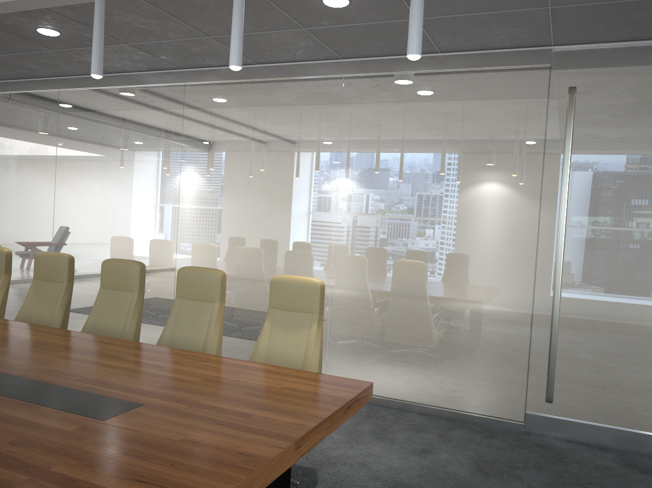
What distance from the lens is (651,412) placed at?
4.84m

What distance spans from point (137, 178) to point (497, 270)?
4362 millimetres

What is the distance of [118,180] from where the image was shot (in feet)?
23.1

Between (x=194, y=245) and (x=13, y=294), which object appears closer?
(x=194, y=245)

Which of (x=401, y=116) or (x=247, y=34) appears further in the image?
(x=401, y=116)

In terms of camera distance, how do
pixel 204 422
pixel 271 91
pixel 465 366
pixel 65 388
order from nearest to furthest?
pixel 204 422 → pixel 65 388 → pixel 465 366 → pixel 271 91

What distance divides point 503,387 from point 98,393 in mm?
3747

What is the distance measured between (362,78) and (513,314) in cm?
276

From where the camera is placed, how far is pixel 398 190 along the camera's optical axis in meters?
5.65

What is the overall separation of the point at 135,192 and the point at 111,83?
1405 mm

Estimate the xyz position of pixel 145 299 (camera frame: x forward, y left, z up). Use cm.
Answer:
(690, 220, -67)

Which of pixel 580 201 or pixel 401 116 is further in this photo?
pixel 401 116

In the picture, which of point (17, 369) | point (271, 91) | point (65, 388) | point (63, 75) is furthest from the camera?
point (63, 75)

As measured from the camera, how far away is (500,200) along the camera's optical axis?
5.27m

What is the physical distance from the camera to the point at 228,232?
6431 mm

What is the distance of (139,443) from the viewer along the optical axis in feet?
7.39

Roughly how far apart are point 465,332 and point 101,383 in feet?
11.4

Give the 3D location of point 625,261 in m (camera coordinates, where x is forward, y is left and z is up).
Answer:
(4.90, -2.58, -0.15)

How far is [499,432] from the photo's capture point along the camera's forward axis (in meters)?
5.17

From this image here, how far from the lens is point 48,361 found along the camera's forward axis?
3.36 metres

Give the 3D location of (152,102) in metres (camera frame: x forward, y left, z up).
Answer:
(6.83, 2.09, 1.71)

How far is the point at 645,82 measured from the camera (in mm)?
4829

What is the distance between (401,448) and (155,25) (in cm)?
426
